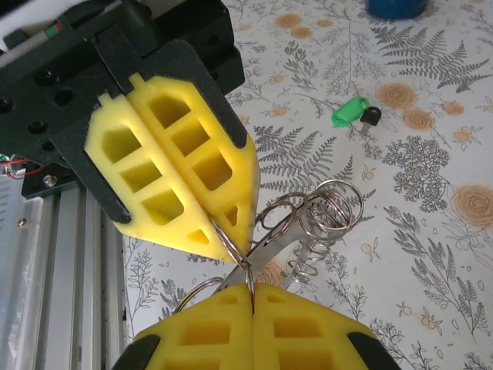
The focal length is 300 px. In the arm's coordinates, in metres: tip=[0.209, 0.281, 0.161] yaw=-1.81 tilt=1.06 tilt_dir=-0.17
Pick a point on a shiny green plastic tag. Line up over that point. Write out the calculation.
Shiny green plastic tag: pixel (355, 107)
Going straight down, the gripper lands at: (277, 353)
Gap right in the image ≈ 0.102 m
Gap up in the image ≈ 0.230 m
Image right, in the arm's axes = (cos(yaw), sin(yaw)) = (cos(-1.81), sin(-1.81)) = (-0.237, -0.972)
Image up, in the arm's axes = (-sin(yaw), cos(yaw)) = (0.972, -0.237)
Move = gap right × image right + gap up × image up = 0.102 × (-0.237, -0.972) + 0.230 × (0.972, -0.237) = (0.199, -0.154) m
Goal = tip + move = (0.209, 0.281) + (0.199, -0.154) = (0.408, 0.127) m
Distance to move = √(0.199² + (-0.154)²) = 0.252 m
Lined up before moving (within 0.02 m)? 0.252 ≥ 0.02, so no
